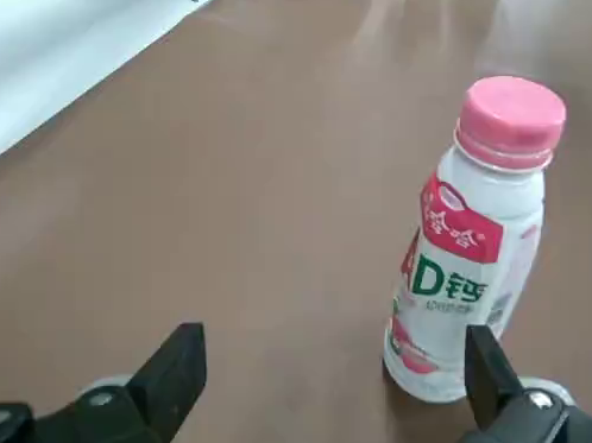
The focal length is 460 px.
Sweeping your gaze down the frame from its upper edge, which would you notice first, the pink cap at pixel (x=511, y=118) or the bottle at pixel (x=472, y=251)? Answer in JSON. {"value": "the pink cap"}
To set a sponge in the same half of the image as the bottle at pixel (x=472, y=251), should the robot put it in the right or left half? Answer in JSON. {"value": "right"}
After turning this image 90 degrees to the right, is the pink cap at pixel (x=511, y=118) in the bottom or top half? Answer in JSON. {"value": "bottom"}
